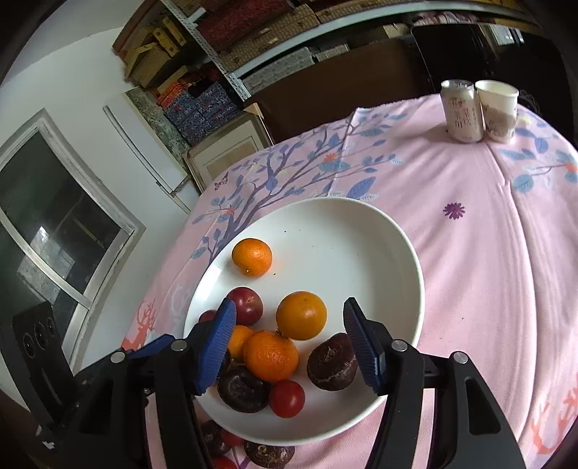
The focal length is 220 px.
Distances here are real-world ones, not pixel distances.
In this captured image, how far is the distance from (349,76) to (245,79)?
558mm

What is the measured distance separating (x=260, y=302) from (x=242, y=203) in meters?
0.273

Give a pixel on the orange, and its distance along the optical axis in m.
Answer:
[302,316], 0.146 m

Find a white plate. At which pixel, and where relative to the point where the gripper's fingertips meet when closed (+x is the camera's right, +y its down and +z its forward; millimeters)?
(347, 231), offset (59, -52, 100)

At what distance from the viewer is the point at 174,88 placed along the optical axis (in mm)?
1056

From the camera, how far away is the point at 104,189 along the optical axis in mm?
943

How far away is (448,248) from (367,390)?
14.5 centimetres

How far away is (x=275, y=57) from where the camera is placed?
820 mm

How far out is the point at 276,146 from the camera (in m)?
0.568

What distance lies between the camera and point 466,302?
134 mm

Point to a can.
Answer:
(462, 110)

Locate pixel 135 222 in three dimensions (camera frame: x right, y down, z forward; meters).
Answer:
(-0.960, -0.145, 1.128)

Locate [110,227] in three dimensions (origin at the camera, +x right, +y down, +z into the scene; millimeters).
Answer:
(-1107, -116, 1036)

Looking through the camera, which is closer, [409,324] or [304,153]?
[409,324]

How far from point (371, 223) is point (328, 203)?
0.061 m

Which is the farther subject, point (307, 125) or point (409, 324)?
point (307, 125)

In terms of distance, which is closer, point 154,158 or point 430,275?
point 430,275

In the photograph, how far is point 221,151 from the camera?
1.221 metres

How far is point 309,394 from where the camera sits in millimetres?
150

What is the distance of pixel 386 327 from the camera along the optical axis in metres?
0.151
